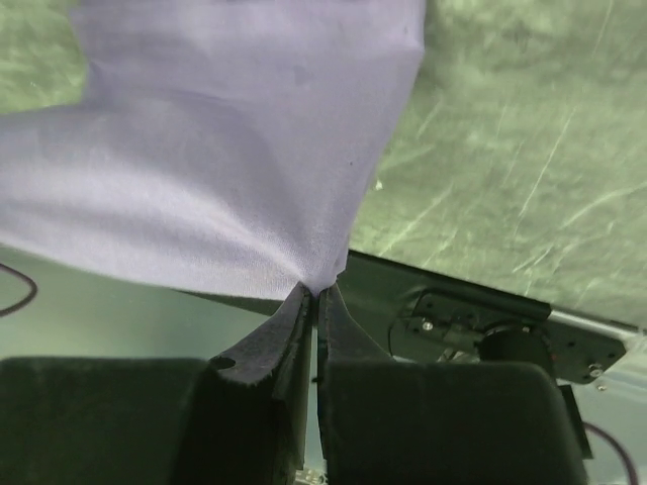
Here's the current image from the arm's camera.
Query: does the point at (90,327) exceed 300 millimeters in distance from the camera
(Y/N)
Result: Y
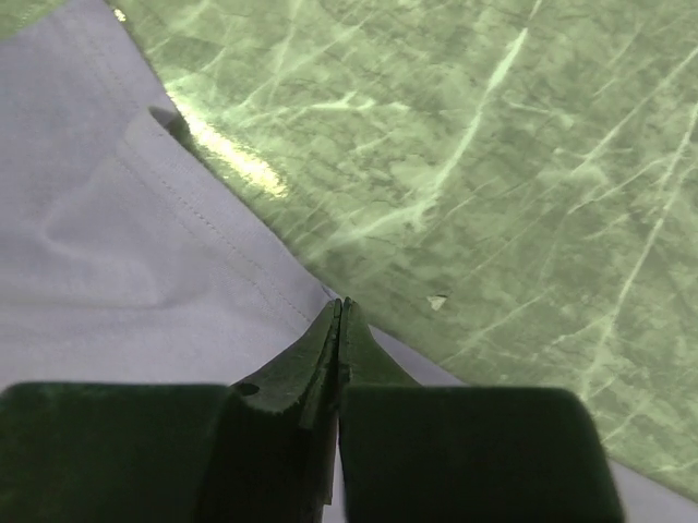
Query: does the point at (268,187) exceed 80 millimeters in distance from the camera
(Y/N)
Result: Y
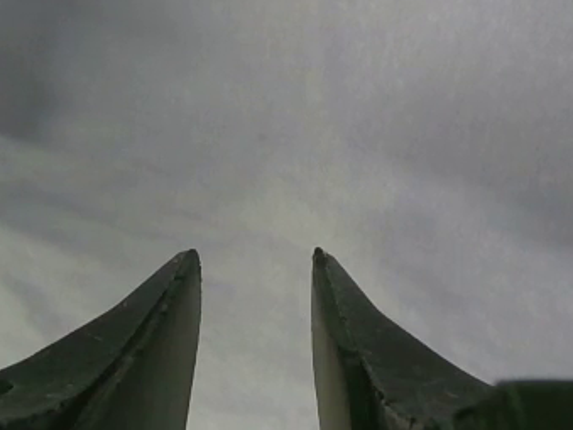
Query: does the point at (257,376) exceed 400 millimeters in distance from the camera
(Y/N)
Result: N
